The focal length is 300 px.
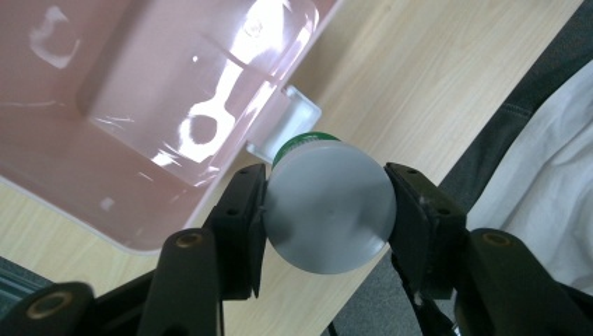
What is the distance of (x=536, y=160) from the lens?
1.124ft

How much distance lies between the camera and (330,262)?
93 millimetres

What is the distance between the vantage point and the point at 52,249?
0.301m

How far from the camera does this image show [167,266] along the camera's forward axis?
6.0 cm

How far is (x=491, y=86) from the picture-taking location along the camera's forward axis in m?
0.302

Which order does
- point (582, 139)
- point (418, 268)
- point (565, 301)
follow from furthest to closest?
point (582, 139)
point (418, 268)
point (565, 301)

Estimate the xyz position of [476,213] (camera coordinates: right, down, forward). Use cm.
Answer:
(22.1, 5.6, 37.1)

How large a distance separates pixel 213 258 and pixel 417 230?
0.051 metres

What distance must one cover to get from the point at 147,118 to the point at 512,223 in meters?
0.414

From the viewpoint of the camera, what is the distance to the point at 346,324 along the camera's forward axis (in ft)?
3.657

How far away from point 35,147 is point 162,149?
0.097 m

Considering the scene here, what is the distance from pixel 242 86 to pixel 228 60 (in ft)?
0.083

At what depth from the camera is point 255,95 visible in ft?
0.931

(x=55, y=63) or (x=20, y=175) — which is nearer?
(x=20, y=175)

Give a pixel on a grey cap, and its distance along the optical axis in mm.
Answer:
[329, 203], 90 mm

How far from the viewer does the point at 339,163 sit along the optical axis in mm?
89

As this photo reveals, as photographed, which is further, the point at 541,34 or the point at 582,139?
the point at 582,139

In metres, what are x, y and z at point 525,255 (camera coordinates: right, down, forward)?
(0.048, 0.018, 0.063)
